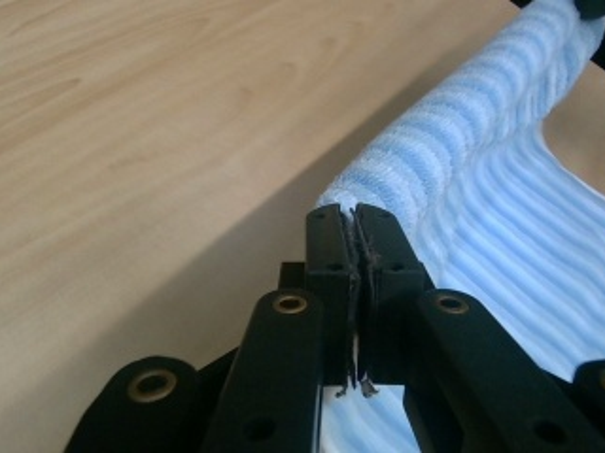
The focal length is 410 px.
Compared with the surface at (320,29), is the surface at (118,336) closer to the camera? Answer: yes
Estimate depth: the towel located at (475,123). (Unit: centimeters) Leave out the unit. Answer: 18.2
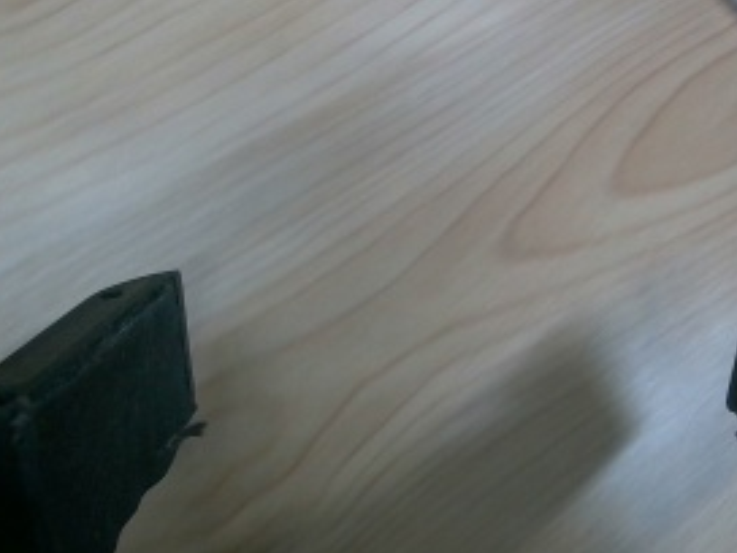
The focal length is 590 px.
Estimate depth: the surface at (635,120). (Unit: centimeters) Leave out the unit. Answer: 12.6
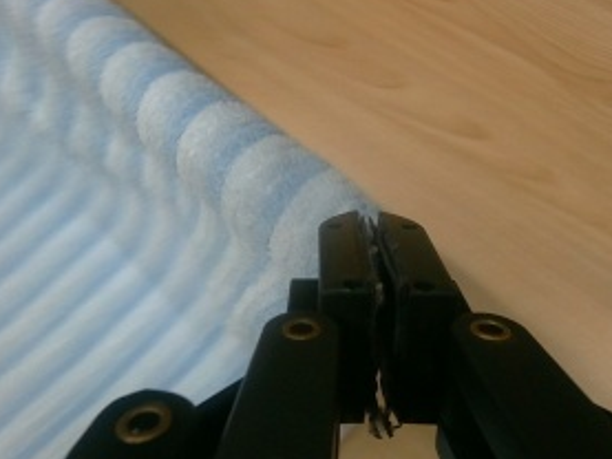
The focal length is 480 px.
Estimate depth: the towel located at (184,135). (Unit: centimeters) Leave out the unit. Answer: 19.0
